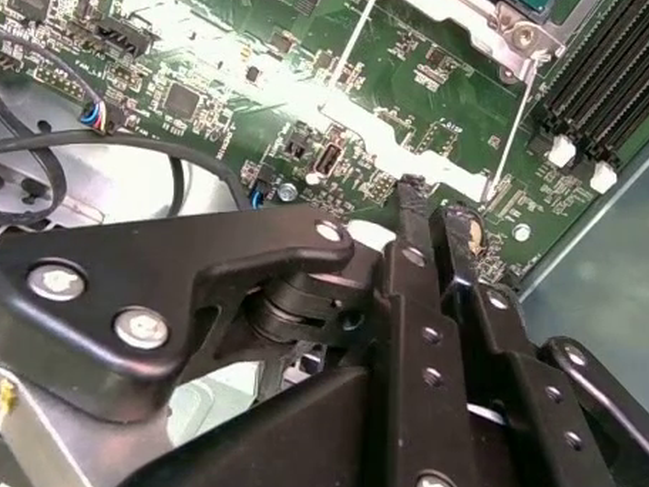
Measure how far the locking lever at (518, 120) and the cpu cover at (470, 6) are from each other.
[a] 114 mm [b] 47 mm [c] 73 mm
[b] 47 mm
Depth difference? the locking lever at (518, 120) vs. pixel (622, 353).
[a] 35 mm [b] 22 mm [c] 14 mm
[a] 35 mm
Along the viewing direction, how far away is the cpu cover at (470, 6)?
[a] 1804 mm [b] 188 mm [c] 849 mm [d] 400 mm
[b] 188 mm
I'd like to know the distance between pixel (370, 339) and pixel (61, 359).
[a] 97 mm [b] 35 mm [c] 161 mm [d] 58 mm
[d] 58 mm
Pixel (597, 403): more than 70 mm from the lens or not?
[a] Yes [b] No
[a] Yes
